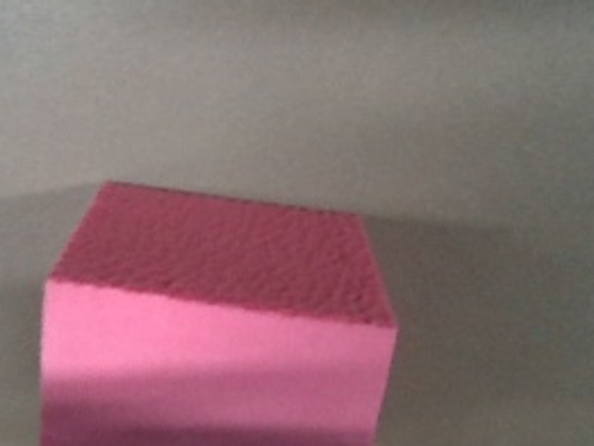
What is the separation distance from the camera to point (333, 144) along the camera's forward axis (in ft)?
0.654

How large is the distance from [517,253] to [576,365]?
3.3cm

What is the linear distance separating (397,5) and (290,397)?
8.8cm

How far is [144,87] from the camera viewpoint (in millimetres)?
193

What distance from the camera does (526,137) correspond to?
0.200 meters

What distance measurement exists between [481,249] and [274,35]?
6.9cm

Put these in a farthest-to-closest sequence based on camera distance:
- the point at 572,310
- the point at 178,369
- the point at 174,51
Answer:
1. the point at 572,310
2. the point at 174,51
3. the point at 178,369

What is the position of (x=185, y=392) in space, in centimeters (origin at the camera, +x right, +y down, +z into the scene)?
(-1.9, 2.9, 15.2)

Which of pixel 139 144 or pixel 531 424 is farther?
pixel 531 424

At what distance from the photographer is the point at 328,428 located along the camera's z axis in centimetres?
15.5

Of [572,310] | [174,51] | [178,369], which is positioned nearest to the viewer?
[178,369]

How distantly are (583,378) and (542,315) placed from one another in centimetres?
2.0

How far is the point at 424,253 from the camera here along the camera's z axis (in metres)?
0.209

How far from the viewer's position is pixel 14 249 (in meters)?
0.205

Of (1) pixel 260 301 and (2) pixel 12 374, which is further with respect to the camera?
(2) pixel 12 374

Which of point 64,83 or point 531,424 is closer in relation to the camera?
point 64,83

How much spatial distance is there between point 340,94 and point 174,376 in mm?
77

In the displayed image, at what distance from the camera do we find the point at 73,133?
196mm

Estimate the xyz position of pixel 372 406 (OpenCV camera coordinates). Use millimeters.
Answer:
(12, 31, 154)

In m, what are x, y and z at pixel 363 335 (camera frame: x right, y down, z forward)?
(0.011, 0.019, 0.150)

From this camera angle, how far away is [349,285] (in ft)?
0.537

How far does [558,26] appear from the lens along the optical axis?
19.2 cm

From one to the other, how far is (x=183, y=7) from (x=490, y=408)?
0.397ft
